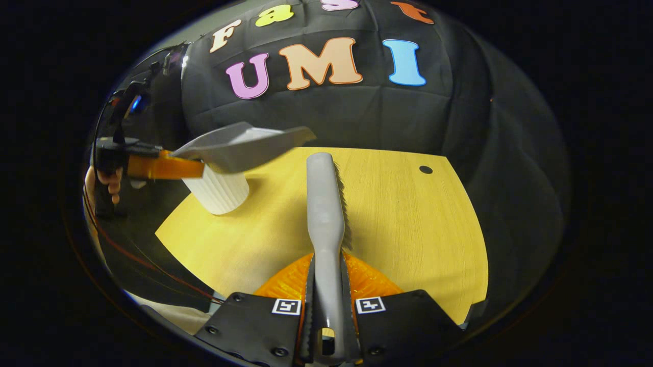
Prompt: How far off is pixel (388, 216) from whoever took this picture, in cm? Answer in a sentence.
Response: From where the picture was taken, pixel (388, 216) is about 40.4 centimeters away.

Prompt: How far off is pixel (285, 243) from whoever took this picture, in cm? Answer in a sentence.
Response: From where the picture was taken, pixel (285, 243) is about 37.7 centimeters away.

Prompt: How far off is pixel (459, 227) from whoever took this picture, in cm? Answer in a sentence.
Response: From where the picture was taken, pixel (459, 227) is about 33.7 centimeters away.

Prompt: How far off is pixel (205, 254) from whoever took this picture, in cm? Answer in a sentence.
Response: From where the picture was taken, pixel (205, 254) is about 35.8 centimeters away.

